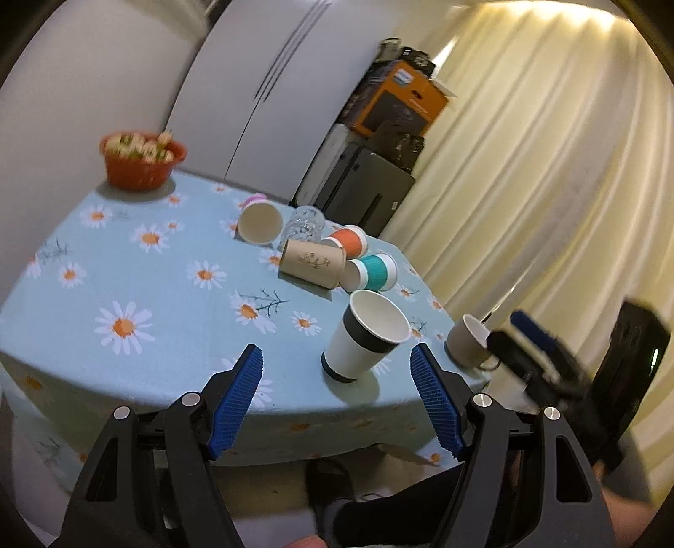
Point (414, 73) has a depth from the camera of 110.8 centimeters.
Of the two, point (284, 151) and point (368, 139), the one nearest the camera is point (368, 139).
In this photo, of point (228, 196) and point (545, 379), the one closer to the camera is point (545, 379).
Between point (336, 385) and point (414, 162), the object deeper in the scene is point (414, 162).
